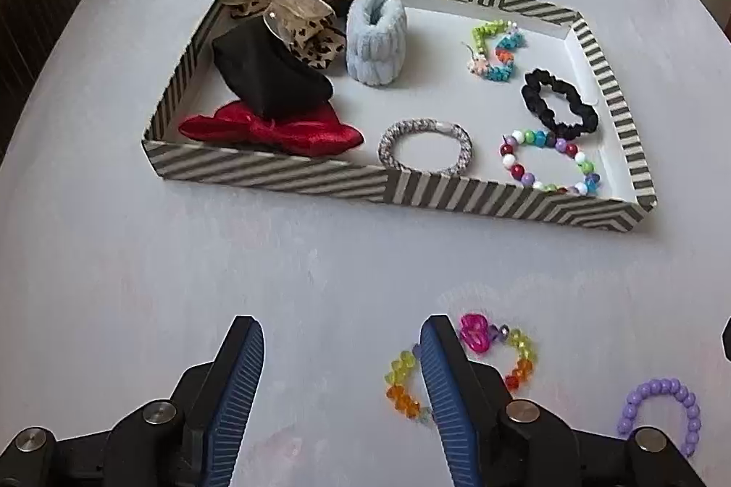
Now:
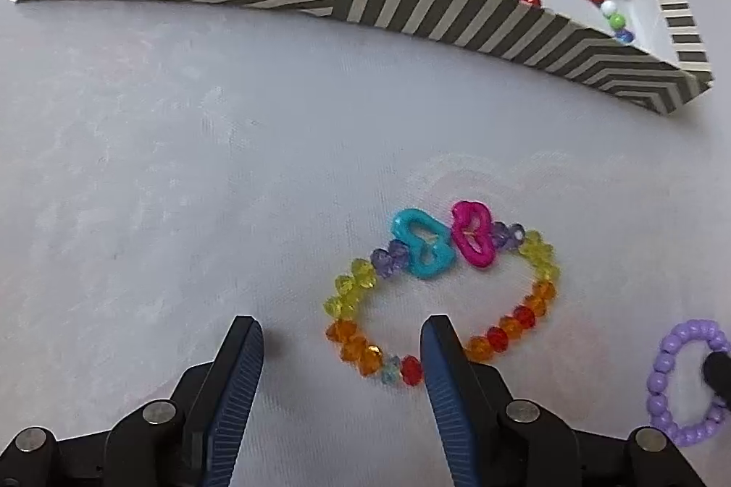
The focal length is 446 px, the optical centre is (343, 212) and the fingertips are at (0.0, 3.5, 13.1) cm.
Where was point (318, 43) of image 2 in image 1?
[376, 220]
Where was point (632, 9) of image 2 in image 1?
[602, 151]
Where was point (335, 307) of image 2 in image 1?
[391, 378]
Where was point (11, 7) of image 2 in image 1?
[160, 182]
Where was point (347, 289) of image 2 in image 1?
[398, 368]
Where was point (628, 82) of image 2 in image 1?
[588, 217]
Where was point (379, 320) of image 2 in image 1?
[418, 385]
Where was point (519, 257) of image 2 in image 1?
[507, 345]
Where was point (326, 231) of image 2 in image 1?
[385, 337]
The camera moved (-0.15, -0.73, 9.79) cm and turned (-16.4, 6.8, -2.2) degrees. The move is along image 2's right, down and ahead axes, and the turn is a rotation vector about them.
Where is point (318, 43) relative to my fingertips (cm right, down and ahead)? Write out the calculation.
Match in image 1: (376, 220)
Lens distortion: too large to triangulate
Depth by eye: about 15.7 cm
Right of the camera: about -0.9 cm
Down from the camera: about -6.3 cm
From the fingertips = (right, down, depth) - fingertips = (-0.9, -6.3, 15.7) - (0.0, 3.5, 13.1) = (-0.9, -9.8, 2.6) cm
If I closed now, would that point be between the fingertips? no
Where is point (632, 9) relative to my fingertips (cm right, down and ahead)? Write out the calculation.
Match in image 1: (602, 151)
Lens distortion: too large to triangulate
Depth by eye: about 20.4 cm
Right of the camera: about 17.2 cm
Down from the camera: about -12.1 cm
From the fingertips = (right, down, depth) - fingertips = (17.2, -12.1, 20.4) - (0.0, 3.5, 13.1) = (17.2, -15.6, 7.3) cm
If I closed now, would that point be between the fingertips? no
